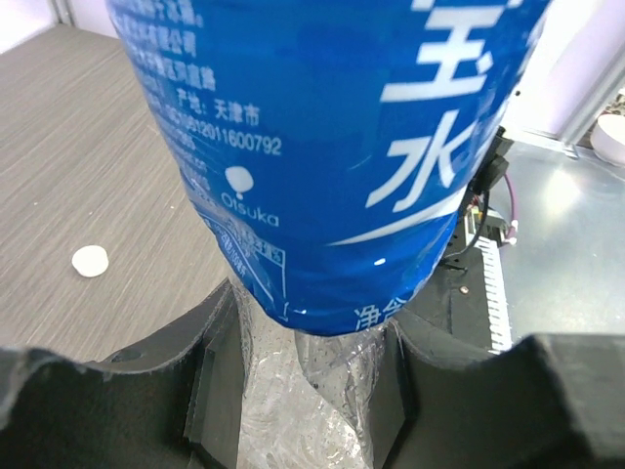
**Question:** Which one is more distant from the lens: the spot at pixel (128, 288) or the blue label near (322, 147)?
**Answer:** The spot at pixel (128, 288) is farther.

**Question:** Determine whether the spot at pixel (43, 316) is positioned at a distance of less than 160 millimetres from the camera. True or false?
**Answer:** false

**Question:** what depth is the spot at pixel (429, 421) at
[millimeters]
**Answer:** Its depth is about 61 millimetres.

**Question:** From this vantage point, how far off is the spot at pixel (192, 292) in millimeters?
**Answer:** The depth is 399 millimetres.

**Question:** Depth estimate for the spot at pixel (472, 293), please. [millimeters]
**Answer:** That's 453 millimetres.

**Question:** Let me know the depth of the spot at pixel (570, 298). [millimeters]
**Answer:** I'd say 473 millimetres.

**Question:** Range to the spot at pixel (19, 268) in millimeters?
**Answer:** Approximately 385 millimetres.

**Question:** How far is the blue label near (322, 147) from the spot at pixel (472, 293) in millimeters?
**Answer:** I'd say 453 millimetres.

